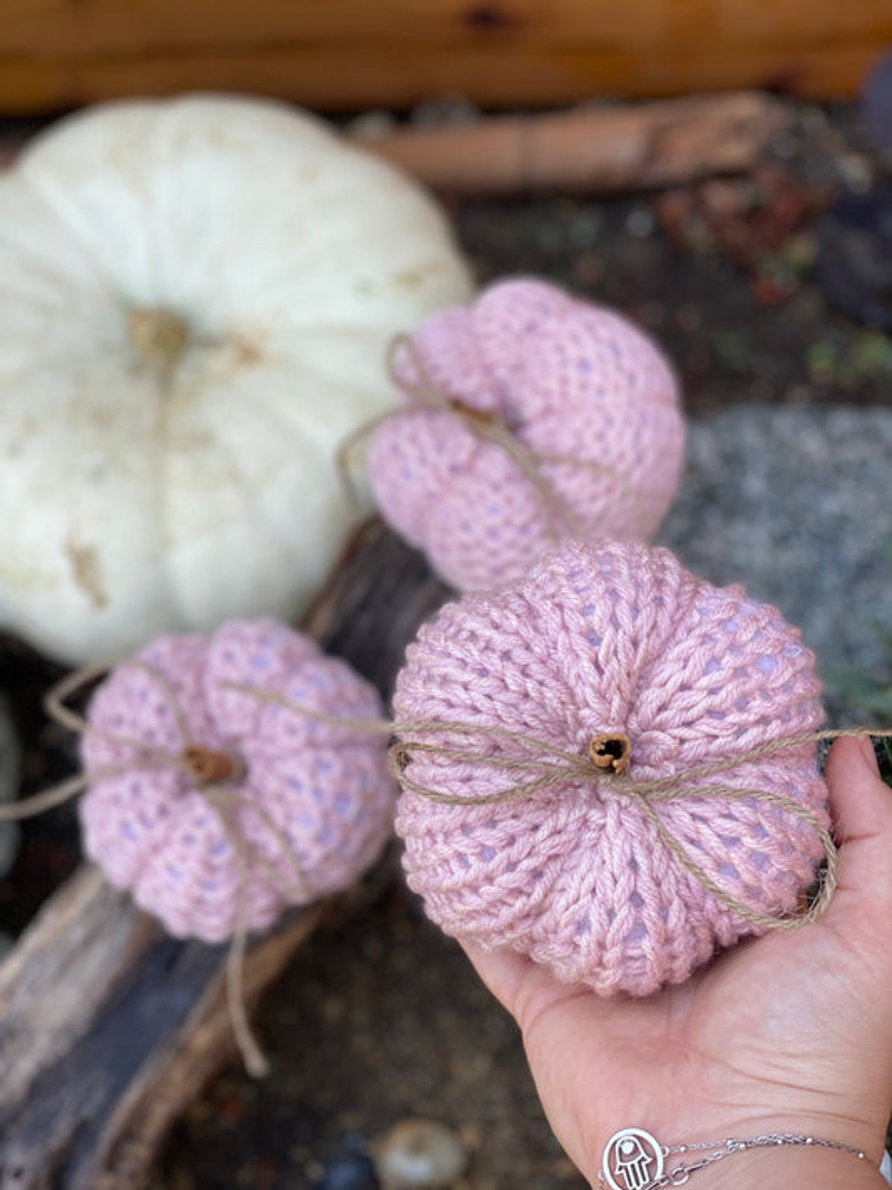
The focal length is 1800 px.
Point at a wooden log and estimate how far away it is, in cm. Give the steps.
Pixel: (589, 146)
Edge pixels: (365, 146), (780, 123)
Apparent size = √((780 - 365)² + (146 - 123)²) = 416 px
Physical size ≈ 25.0 cm
Distance = focal length · physical size / apparent size = 1800 · 25.0 / 416 = 108.2 cm
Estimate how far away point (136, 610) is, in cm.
77.7
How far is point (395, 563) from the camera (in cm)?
79.6
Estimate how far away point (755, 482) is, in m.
0.942
